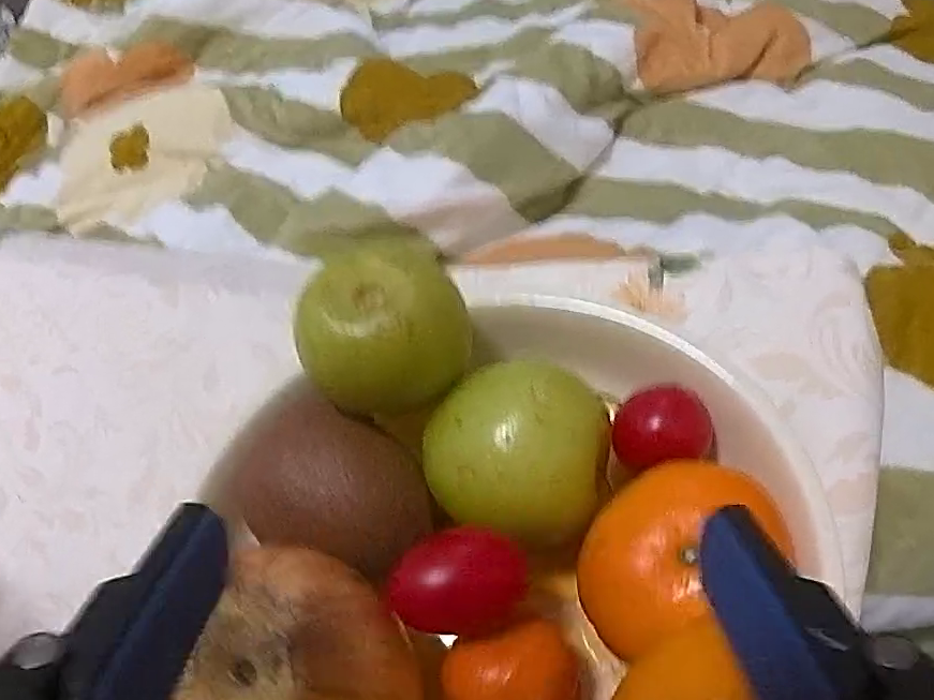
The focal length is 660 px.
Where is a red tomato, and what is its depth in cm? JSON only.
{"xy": [460, 581], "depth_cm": 16.1}
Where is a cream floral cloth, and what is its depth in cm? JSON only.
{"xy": [38, 398], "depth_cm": 29.1}
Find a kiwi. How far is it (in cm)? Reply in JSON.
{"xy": [317, 479], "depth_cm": 18.4}
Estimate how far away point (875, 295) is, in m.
0.365
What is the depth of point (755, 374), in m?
0.217
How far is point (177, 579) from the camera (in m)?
0.085
